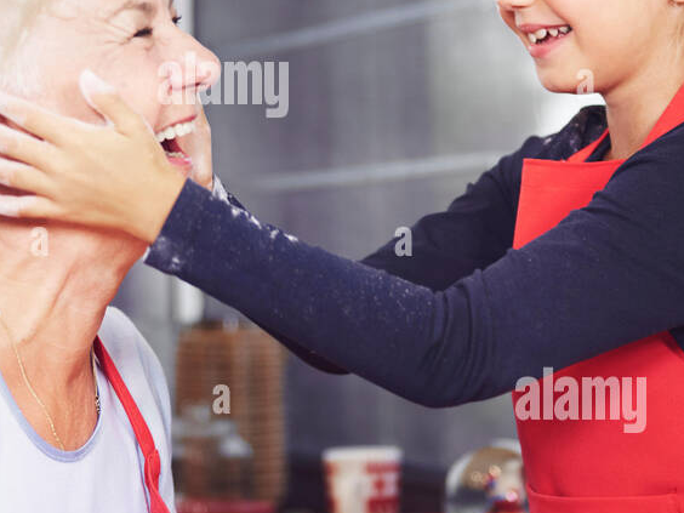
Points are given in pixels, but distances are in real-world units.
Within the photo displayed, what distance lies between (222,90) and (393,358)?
2991 millimetres

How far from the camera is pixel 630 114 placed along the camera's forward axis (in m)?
1.49

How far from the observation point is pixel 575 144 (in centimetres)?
164

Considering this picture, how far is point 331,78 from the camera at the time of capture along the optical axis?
11.8 feet

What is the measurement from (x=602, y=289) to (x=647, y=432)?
178mm

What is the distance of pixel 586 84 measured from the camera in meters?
1.45

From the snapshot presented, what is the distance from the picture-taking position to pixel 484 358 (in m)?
1.24

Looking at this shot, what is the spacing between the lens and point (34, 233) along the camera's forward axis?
4.08ft

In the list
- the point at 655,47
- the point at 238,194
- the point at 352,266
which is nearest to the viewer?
the point at 352,266

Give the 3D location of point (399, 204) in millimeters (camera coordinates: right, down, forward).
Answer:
(127, -117, 3356)

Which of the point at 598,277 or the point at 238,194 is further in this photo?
the point at 238,194

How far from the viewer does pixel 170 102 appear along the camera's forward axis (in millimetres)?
1290

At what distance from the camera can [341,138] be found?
11.7 feet

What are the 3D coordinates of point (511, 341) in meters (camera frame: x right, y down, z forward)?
(0.14, 0.07, 1.25)

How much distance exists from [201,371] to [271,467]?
0.95ft

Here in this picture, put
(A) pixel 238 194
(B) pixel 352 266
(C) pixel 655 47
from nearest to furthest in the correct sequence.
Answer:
(B) pixel 352 266 < (C) pixel 655 47 < (A) pixel 238 194

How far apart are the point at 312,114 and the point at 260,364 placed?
2.09 ft

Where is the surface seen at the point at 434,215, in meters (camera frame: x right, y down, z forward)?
(0.10, -0.05, 1.70)

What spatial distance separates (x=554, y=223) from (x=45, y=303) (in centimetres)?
54

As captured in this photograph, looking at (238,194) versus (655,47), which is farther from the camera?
(238,194)

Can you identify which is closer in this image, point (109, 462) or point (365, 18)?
point (109, 462)

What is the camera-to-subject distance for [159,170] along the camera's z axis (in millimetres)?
1113

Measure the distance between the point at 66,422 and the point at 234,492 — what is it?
214 cm
